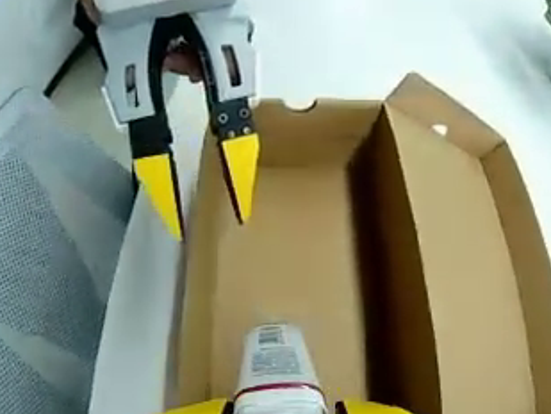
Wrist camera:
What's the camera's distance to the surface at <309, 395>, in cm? About 10.1 centimetres.
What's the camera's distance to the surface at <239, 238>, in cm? About 34.6 centimetres.
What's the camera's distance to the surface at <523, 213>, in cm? About 31.4 centimetres.
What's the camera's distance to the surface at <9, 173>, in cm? About 26.9 centimetres.
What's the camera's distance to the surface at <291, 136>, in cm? About 35.4 centimetres.
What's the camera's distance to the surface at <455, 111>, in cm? About 32.8 centimetres.
